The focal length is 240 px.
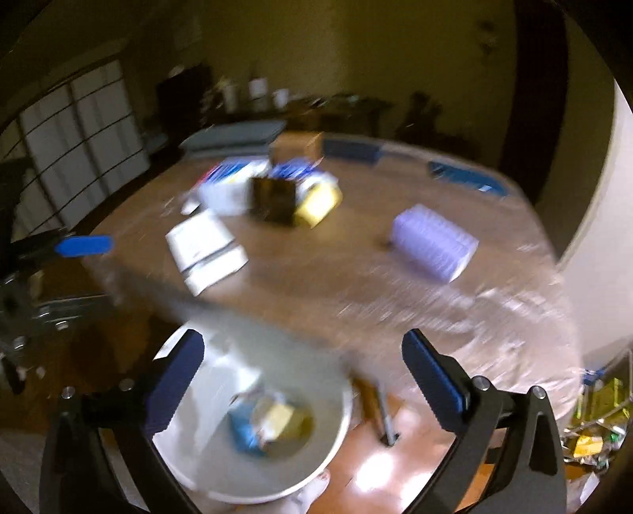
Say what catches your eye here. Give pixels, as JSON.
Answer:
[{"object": "yellow bag", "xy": [281, 418]}, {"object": "bin", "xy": [317, 455]}, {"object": "blue bag", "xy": [243, 430]}]

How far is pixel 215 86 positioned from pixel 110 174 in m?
1.669

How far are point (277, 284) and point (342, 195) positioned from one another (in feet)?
0.532

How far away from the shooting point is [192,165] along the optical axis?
0.441m

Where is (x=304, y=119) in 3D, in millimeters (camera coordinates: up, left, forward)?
(724, 5, 1048)

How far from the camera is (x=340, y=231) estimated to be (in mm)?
256

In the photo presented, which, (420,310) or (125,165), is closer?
(420,310)

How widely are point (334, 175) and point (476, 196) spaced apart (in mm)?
232

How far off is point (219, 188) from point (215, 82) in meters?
2.882

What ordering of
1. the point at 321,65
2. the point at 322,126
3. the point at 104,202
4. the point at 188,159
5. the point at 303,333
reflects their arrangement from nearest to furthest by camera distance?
the point at 303,333, the point at 188,159, the point at 322,126, the point at 321,65, the point at 104,202

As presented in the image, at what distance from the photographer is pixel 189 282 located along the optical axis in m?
0.220

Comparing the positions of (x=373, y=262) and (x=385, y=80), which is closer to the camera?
(x=373, y=262)

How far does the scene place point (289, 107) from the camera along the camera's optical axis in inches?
53.27

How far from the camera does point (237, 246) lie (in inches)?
9.87

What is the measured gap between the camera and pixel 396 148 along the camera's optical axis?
42.3cm

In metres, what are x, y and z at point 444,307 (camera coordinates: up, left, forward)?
(-0.035, -0.119, 0.183)

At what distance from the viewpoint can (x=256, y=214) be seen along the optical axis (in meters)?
0.289

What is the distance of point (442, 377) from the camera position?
0.228ft
